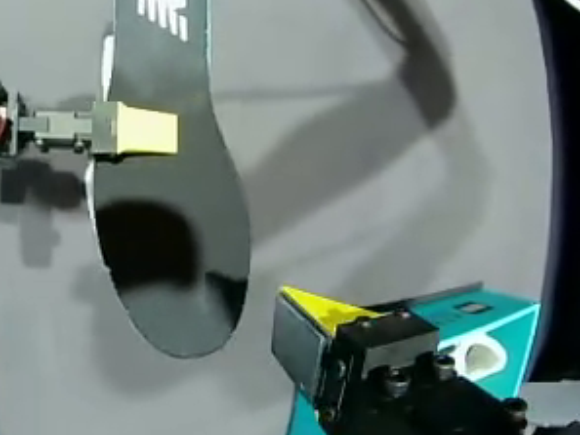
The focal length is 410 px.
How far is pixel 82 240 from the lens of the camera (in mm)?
412

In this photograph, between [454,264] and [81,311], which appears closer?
[81,311]

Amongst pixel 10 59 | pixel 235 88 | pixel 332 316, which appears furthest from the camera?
pixel 235 88

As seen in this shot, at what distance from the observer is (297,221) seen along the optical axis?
51.9 cm

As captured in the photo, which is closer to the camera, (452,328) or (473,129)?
(452,328)

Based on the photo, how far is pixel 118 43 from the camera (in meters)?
0.203

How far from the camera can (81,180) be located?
404mm

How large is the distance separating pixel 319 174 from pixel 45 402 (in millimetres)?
444

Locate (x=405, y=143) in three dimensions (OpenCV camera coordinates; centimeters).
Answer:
(17.3, -9.8, 58.5)

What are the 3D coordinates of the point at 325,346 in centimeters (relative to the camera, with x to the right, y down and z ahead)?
(1.0, 2.9, 9.3)

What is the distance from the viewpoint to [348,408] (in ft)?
0.270

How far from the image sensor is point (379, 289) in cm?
58.8

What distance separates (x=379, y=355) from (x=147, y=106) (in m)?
0.187

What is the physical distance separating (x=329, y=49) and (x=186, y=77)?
0.348 m

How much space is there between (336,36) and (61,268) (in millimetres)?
455

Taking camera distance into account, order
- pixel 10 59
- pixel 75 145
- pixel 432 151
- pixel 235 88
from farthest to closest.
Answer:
pixel 432 151 > pixel 235 88 > pixel 10 59 > pixel 75 145

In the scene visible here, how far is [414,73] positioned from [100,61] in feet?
1.476

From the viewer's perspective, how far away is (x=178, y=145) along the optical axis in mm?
221

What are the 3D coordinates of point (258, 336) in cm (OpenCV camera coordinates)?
(-3.2, 15.1, 51.3)

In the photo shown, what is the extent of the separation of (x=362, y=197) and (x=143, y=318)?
0.392 meters

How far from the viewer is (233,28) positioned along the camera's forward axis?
46.1 centimetres

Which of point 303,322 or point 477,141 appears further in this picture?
point 477,141

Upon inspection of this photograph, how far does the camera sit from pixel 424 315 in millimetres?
565
